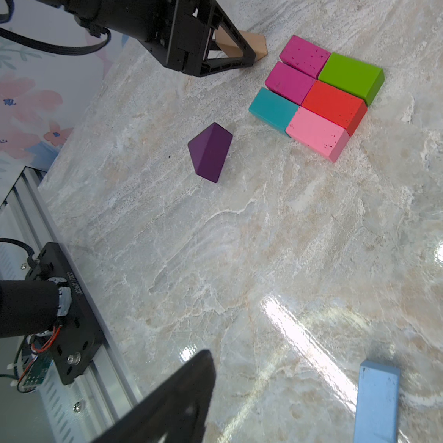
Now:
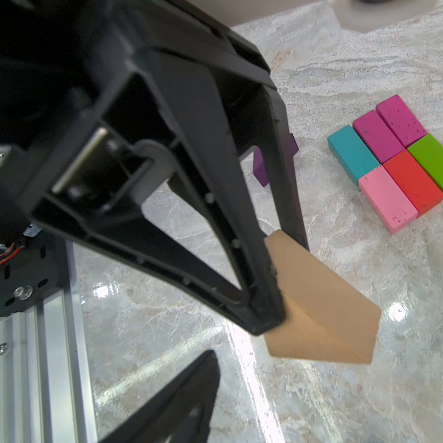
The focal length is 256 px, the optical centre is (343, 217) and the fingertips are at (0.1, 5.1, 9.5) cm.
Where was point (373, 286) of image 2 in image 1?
[332, 217]
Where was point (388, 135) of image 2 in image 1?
[297, 76]
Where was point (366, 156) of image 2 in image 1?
[285, 106]
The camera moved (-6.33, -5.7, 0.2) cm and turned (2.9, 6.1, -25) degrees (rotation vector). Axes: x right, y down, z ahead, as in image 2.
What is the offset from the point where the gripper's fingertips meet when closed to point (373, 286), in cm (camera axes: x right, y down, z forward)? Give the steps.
In image 1: (332, 217)
Lens distortion: small
Corrected for the turn = (332, 217) rotated by (-2.9, -6.1, 25) degrees = (304, 219)
Disparity in x = 304 - 373 = -69 px
Pixels from centre = 304 - 343 = -39 px
Depth = (focal length × move right - pixels from centre × move ahead) / disparity = (256 × (-6.33) - (-39) × 0.2) / (-69) = (-1620.48 - (-7.8)) / (-69) = -1612.68 / (-69) = 23.4 cm
Right of the camera ≈ 2.7 cm
Down from the camera ≈ 5.9 cm
Offset = (right, down, depth) - fingertips = (2.7, 5.9, 23.4) - (0.1, 5.1, 9.5) = (2.6, 0.8, 13.9) cm
Would the fingertips close on that exact spot? no
